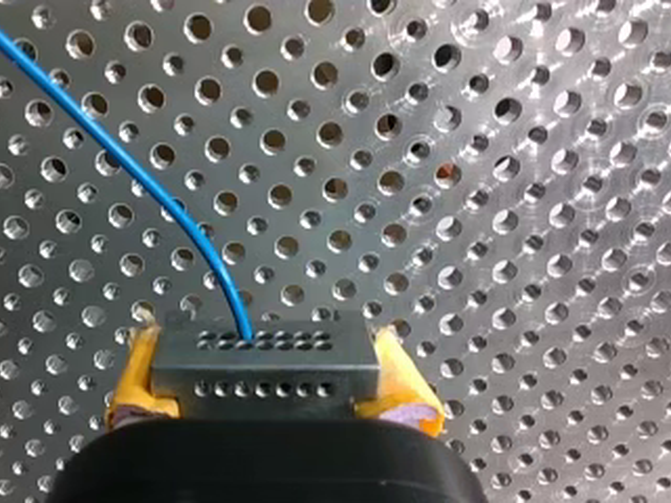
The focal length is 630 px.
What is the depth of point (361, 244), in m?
0.24
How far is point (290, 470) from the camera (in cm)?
7.5
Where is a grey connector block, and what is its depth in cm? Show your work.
Pixel: (292, 374)
Opposite edges: (151, 368), (378, 365)
Apparent span = √((378 − 151)² + (368 − 365)²) = 227 px
Real span ≈ 4.0 cm
Distance = focal length × real span ÷ apparent span = 630 × 4.0 ÷ 227 = 11.1 cm
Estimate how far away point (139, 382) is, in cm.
11.7
